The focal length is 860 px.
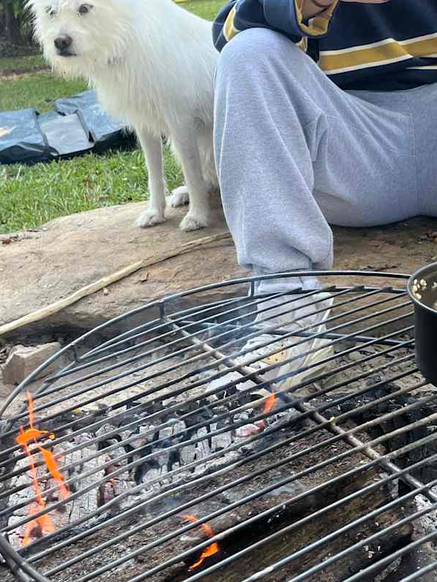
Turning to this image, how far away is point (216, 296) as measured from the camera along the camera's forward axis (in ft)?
8.56

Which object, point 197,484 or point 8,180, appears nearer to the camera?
point 197,484

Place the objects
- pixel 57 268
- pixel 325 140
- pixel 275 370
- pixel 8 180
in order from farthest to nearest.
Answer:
pixel 8 180, pixel 57 268, pixel 325 140, pixel 275 370

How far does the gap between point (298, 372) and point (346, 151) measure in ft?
3.00

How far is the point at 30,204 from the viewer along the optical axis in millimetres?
4212

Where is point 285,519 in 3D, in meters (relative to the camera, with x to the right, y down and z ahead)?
(0.11, 0.36, 1.43)

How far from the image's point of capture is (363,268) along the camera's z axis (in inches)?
98.7

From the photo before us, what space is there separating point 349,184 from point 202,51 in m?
1.28

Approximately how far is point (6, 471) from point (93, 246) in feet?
5.41

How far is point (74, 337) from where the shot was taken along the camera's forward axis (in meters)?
2.76

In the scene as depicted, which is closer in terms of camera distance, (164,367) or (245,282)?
(245,282)

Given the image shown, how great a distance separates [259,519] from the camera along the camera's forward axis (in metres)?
1.38

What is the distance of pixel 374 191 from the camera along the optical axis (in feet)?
7.80

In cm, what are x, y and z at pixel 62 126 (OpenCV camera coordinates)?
(-105, -111, 568)

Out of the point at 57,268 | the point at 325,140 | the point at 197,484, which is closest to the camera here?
the point at 197,484

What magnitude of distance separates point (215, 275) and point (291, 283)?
0.70 metres

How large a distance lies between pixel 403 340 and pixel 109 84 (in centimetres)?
205

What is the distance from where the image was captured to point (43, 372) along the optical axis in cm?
170

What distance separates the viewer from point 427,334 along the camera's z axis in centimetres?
124

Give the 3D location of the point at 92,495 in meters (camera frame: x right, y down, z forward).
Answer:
(-0.25, 0.40, 1.77)

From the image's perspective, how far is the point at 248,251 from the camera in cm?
207

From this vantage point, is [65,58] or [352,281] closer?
[352,281]

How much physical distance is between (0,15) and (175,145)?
841 cm
